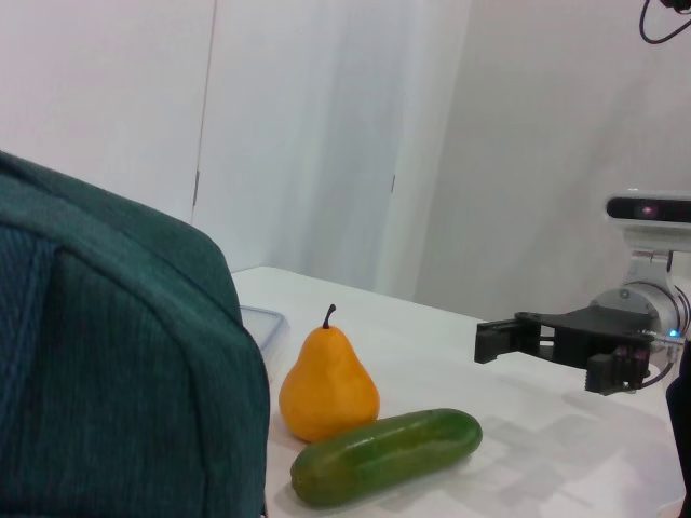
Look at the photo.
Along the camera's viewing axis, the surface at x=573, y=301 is 61 in out.
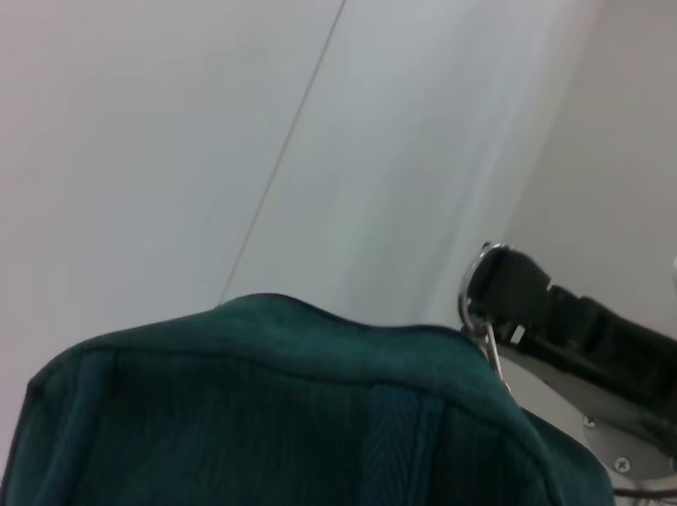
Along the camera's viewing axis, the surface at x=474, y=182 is 45 in out.
